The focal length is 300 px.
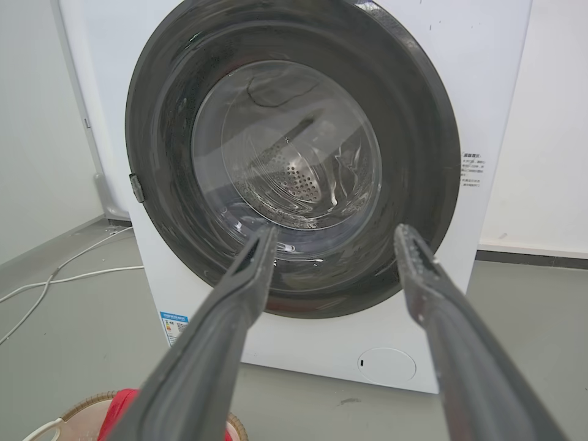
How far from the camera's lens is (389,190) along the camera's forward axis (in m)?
0.409

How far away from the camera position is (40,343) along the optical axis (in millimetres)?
852

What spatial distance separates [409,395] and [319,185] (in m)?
0.502

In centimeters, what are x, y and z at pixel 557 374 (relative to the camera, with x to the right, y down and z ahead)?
(60.7, 36.0, 61.6)

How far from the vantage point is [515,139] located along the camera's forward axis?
82.7 cm

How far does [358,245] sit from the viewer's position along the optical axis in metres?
0.464

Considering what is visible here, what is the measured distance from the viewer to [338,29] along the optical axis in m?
0.330

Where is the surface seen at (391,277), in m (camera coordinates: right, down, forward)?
(0.147, 0.086, 0.442)

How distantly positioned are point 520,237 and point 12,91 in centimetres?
174.7

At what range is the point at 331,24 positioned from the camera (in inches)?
12.99

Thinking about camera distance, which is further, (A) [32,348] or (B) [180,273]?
(A) [32,348]

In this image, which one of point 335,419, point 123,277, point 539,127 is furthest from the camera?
point 123,277

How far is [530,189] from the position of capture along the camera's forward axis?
0.875m

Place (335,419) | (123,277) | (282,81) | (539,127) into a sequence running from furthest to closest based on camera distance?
(123,277) > (539,127) > (335,419) > (282,81)

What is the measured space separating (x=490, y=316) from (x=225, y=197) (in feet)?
2.578

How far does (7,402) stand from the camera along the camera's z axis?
692mm

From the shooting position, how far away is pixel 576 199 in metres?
0.845

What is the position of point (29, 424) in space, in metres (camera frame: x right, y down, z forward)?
(-0.539, 0.416, 0.644)

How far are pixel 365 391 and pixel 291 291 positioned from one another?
32.8 cm

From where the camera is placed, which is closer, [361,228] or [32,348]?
[361,228]

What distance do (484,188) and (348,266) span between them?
0.229 meters

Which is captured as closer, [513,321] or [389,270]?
[389,270]

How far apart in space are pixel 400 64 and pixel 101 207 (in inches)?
57.09
